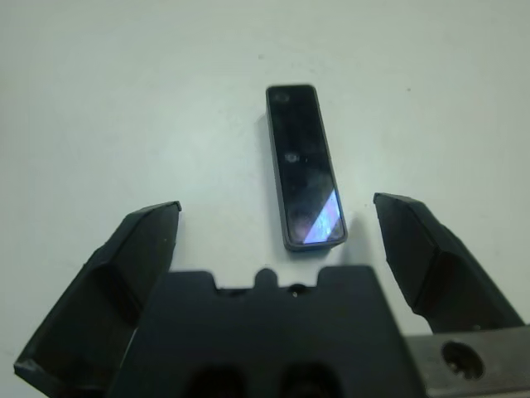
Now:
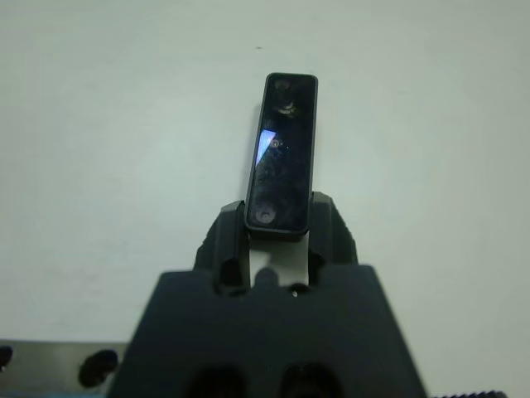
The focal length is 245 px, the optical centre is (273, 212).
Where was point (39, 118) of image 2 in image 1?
[66, 128]
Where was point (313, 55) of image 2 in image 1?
[321, 55]
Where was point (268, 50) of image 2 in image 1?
[275, 54]
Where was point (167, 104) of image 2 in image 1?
[177, 112]
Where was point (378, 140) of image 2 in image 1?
[385, 141]
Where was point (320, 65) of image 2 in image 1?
[328, 66]
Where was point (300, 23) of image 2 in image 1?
[309, 24]
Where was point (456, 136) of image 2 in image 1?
[474, 135]
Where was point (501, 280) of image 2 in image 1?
[515, 291]
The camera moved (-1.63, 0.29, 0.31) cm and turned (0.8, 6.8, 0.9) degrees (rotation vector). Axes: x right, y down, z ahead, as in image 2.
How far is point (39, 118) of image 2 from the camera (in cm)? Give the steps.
Match in image 1: (66, 128)
Lens distortion: too large to triangulate
Depth ≈ 11.8 cm
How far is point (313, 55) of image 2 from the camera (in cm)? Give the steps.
Match in image 1: (321, 55)
Lens distortion: small
Corrected for the turn = (321, 55) rotated by (-0.8, -6.8, -0.9) degrees = (289, 62)
Shift in x = 289 - 313 = -24 px
Pixels from centre = 289 - 273 = 16 px
Depth = (focal length · move right - pixels from centre · move ahead) / shift = (245 · (-1.63) - 16 · 0.31) / (-24) = (-399.35 - 4.96) / (-24) = -404.31 / (-24) = 16.8 cm
